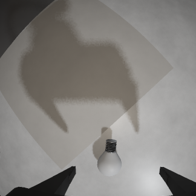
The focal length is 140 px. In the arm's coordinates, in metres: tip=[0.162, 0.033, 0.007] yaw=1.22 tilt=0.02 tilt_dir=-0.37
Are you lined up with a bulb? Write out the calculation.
Bulb: pixel (109, 160)
Going straight down, the gripper lands at: (117, 162)
Gap right in the image ≈ -0.011 m
Gap up in the image ≈ 0.004 m
Image right, in the arm's axes = (cos(yaw), sin(yaw)) = (cos(1.22), sin(1.22)) = (0.344, 0.939)
Image up, in the arm's axes = (-sin(yaw), cos(yaw)) = (-0.939, 0.344)
Move = gap right × image right + gap up × image up = -0.011 × (0.344, 0.939) + 0.004 × (-0.939, 0.344) = (-0.008, -0.009) m
New position = tip + move = (0.162, 0.033) + (-0.008, -0.009) = (0.154, 0.024) m
Length of the move = √((-0.008)² + (-0.009)²) = 0.012 m
Lined up (within 0.02 m)? 0.012 < 0.02, so yes
